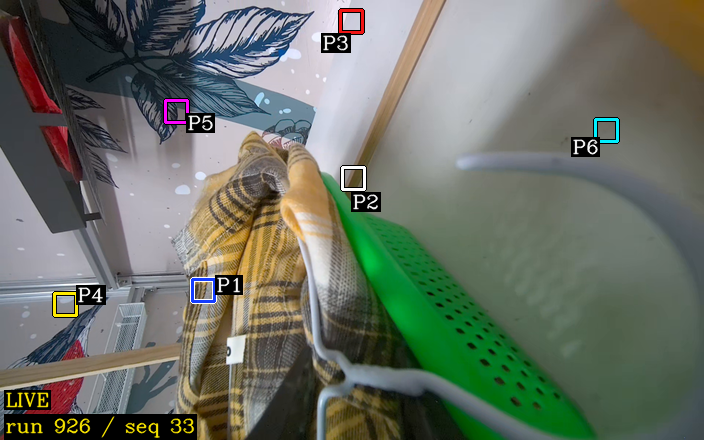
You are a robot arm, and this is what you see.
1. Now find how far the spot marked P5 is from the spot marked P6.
~23.6 in
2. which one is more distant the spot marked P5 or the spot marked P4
The spot marked P4
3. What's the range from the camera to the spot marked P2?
~12.1 in
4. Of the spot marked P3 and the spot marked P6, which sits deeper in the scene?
The spot marked P3
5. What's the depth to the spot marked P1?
~6.9 in
